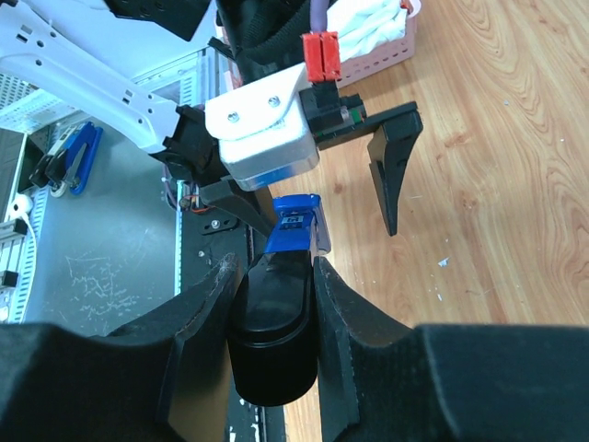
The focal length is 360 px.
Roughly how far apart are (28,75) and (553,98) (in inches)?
23.83

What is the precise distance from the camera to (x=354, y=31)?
469 mm

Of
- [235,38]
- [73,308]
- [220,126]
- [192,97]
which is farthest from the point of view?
[192,97]

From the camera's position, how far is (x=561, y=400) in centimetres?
3.0

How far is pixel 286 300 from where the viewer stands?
0.380 feet

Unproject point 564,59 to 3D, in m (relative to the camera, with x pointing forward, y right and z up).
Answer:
(0.463, 0.357, 0.208)

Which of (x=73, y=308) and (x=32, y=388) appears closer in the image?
(x=32, y=388)

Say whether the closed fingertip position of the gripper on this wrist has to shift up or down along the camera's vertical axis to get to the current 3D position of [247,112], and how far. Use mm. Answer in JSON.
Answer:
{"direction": "up", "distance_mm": 67}

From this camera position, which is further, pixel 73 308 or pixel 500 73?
pixel 73 308

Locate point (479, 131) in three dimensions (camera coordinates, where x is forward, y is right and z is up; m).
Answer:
(0.473, 0.249, 0.116)

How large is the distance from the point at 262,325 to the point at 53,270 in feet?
2.37

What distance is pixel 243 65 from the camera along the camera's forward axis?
0.791 feet

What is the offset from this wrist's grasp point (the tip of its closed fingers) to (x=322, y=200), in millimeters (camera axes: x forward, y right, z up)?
(373, 51, 46)

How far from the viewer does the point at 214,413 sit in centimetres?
9.6

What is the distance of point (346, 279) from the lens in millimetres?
470

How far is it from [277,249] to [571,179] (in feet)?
1.37

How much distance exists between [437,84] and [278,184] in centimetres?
27.7

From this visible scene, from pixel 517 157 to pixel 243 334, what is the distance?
1.522ft

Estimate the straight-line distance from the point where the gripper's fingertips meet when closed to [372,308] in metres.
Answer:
0.06

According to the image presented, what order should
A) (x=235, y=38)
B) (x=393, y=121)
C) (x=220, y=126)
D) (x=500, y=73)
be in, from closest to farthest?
(x=220, y=126)
(x=393, y=121)
(x=235, y=38)
(x=500, y=73)

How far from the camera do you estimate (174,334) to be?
7.1 centimetres

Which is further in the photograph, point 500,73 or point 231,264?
point 500,73

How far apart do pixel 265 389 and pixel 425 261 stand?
1.242ft

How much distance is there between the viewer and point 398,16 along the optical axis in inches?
18.16

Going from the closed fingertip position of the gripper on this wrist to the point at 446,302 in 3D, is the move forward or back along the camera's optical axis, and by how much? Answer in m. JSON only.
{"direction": "forward", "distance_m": 0.269}

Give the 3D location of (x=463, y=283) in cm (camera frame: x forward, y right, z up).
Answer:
(41.8, 20.1, -7.6)

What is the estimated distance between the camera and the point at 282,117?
0.16 m
